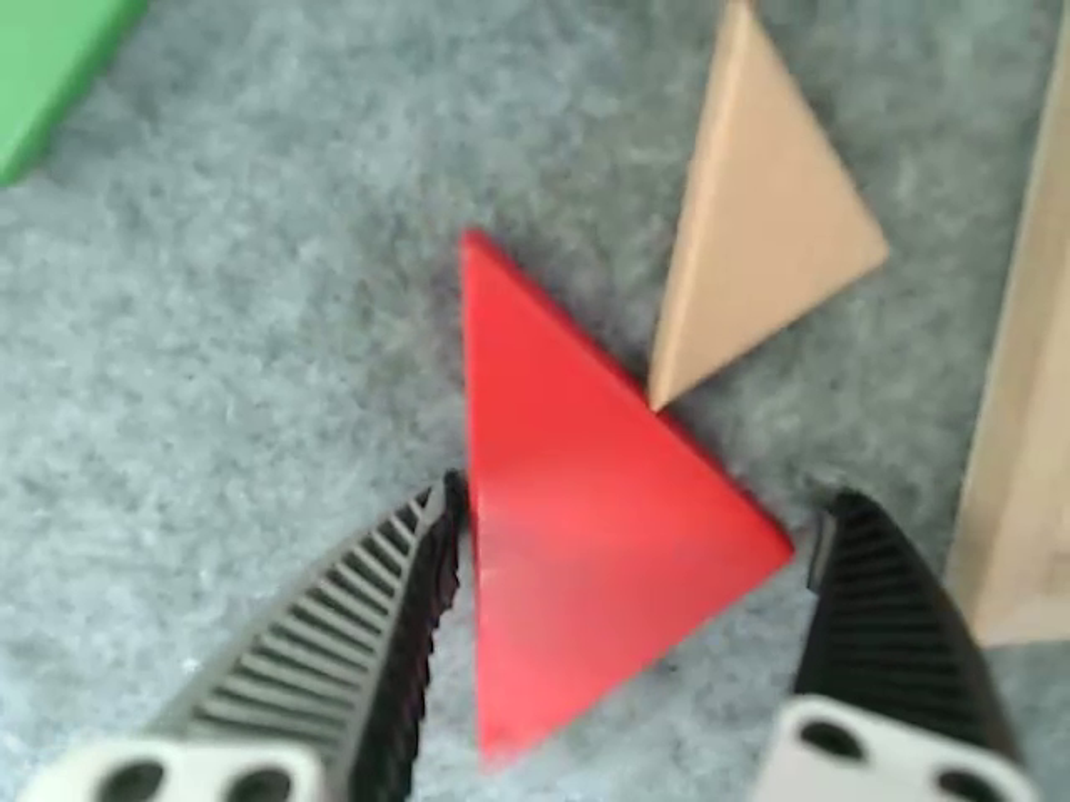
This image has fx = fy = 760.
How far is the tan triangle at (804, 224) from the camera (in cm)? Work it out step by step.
True size ≈ 2.4 cm
Edge pixels: (682, 200), (885, 241)
Size in the image = √((885 - 682)² + (241 - 200)²) = 207 px
Depth = focal length · true size / size in the image = 760 · 2.4 / 207 = 8.8 cm
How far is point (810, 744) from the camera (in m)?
0.073
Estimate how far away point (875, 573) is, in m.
0.096
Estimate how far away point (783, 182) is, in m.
0.087
